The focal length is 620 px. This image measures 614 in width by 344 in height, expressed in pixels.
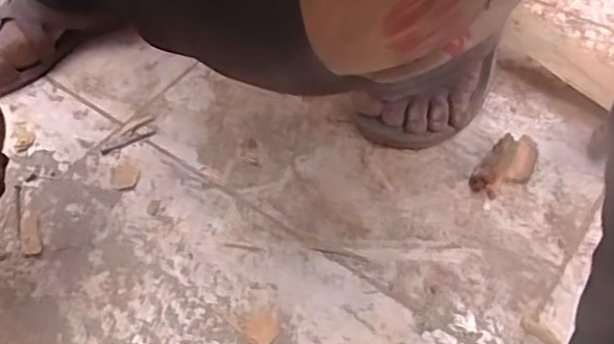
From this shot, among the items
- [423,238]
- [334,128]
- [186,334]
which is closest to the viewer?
[186,334]

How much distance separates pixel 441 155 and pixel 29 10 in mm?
416

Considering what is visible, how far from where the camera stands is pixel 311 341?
0.464 metres

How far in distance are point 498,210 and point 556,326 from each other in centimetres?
10.8

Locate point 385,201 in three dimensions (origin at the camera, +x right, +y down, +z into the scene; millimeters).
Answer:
(68, 26, 538)

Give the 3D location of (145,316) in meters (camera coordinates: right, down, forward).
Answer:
(-0.124, 0.111, 0.478)

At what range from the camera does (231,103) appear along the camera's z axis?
1.987 ft

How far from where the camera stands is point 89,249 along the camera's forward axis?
510mm

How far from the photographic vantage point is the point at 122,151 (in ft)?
1.876

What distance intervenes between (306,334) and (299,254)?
0.221 ft

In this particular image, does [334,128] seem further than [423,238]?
Yes

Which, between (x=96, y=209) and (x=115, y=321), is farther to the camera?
(x=96, y=209)

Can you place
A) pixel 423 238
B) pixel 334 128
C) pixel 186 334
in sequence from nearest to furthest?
pixel 186 334 < pixel 423 238 < pixel 334 128

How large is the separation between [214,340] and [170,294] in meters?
0.054

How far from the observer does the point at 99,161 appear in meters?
0.565

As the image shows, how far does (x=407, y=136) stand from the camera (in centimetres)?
56.6

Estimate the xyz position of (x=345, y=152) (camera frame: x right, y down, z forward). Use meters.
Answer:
(0.035, -0.018, 0.567)

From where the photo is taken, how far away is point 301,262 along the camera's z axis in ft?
1.649

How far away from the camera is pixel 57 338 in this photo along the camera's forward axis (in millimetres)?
465

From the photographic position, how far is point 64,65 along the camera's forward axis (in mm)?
633

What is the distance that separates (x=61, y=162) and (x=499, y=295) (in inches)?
15.63

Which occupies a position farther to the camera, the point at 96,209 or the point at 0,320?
the point at 96,209

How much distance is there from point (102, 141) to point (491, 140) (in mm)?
360
